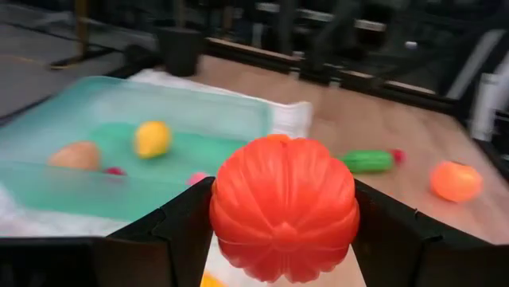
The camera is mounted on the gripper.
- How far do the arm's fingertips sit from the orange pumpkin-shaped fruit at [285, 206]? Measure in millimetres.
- 38 millimetres
